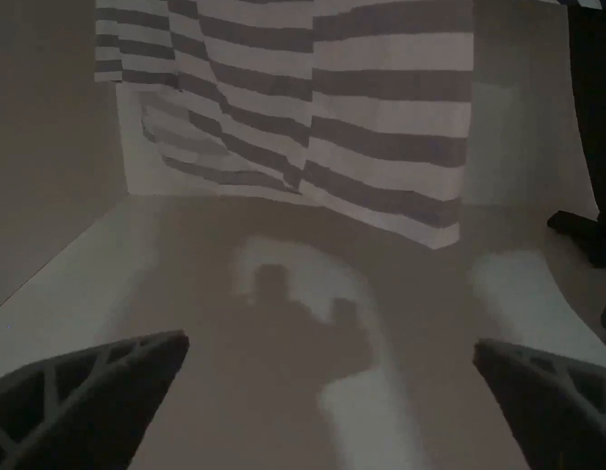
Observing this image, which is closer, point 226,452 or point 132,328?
point 226,452

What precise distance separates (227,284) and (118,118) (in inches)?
14.40

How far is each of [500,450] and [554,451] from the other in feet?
0.773

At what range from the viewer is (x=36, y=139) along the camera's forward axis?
18.51 inches

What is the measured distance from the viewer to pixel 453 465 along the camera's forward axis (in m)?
0.265

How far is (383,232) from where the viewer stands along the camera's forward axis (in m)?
0.596

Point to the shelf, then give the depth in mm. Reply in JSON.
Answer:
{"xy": [474, 428], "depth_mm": 292}

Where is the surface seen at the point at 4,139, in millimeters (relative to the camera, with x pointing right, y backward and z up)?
(-298, -417, 94)

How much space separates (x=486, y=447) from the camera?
277 mm

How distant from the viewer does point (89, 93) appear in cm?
57.9

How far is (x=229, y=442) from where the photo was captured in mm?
285

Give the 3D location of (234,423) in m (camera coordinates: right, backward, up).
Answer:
(-0.047, -0.299, -0.129)

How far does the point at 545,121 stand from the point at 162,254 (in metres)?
0.586

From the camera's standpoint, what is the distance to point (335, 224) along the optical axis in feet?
2.046

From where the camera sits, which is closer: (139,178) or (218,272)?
(218,272)

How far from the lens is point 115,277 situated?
1.571 feet

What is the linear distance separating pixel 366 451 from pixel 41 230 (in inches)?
16.78

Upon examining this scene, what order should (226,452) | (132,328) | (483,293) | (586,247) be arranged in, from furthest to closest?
1. (586,247)
2. (483,293)
3. (132,328)
4. (226,452)
